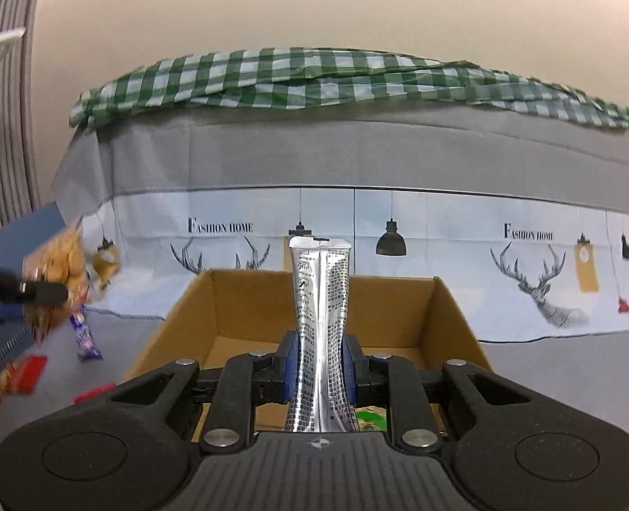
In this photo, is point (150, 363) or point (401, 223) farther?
point (401, 223)

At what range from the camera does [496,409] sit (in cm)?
6.0

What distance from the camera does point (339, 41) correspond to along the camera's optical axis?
0.66 m

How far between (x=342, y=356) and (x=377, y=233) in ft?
1.70

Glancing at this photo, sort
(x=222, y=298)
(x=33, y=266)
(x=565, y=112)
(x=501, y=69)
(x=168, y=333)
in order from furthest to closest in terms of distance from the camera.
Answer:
1. (x=501, y=69)
2. (x=565, y=112)
3. (x=222, y=298)
4. (x=168, y=333)
5. (x=33, y=266)

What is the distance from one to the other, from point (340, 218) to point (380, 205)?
80 millimetres

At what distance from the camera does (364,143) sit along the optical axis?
0.60 metres

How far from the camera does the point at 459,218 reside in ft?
2.00

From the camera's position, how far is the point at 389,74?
57.5 cm

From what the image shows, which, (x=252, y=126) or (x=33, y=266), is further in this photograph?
(x=252, y=126)

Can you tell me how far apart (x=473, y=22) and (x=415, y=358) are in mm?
784

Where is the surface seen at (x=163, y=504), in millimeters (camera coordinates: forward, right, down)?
(37, -23, 38)

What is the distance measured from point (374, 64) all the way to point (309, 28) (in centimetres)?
21.3

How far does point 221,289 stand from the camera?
403mm

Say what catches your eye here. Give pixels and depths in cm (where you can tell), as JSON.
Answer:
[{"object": "small red wrapper", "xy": [94, 393]}, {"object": "tall silver foil sachet", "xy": [320, 302], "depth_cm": 13.0}, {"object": "deer-print cover", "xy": [415, 239], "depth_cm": 61.7}, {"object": "green packet", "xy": [370, 419]}, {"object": "green checked cloth", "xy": [325, 77], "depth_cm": 57.6}]

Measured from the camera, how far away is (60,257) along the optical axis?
0.20m

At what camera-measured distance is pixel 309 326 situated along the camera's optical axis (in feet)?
0.40

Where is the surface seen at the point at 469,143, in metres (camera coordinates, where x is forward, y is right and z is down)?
(0.591, 0.307, -0.223)
